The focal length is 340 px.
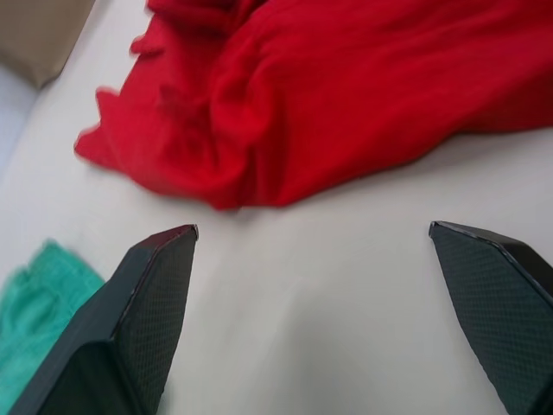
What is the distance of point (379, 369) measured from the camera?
0.306 ft

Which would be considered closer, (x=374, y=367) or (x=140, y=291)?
(x=140, y=291)

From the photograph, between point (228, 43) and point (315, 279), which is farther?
point (228, 43)

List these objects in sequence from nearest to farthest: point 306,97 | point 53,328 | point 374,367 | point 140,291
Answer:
1. point 140,291
2. point 374,367
3. point 306,97
4. point 53,328

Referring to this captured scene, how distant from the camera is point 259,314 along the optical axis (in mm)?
126

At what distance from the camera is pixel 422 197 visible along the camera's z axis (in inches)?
4.22

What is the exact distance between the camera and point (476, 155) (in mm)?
101

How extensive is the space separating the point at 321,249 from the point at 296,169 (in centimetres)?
3.4

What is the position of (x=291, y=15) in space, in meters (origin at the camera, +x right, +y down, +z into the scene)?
(0.007, -0.081, 0.144)

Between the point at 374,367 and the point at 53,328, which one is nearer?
the point at 374,367

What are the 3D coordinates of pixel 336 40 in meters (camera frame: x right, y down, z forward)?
(0.024, -0.066, 0.134)

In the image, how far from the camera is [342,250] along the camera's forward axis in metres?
0.118

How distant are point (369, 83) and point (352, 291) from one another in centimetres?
7.2

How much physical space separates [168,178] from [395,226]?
92mm

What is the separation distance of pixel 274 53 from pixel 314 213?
0.066m

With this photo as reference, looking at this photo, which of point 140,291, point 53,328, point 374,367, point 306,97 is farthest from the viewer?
point 53,328

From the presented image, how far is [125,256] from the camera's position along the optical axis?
0.240 ft

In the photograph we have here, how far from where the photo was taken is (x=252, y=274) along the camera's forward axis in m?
0.138

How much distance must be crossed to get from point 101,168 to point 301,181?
7.91 inches

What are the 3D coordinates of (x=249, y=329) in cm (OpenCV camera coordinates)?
(-1.0, 4.5, 12.6)

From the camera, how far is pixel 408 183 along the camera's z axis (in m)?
0.112

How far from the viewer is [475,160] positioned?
0.101 meters
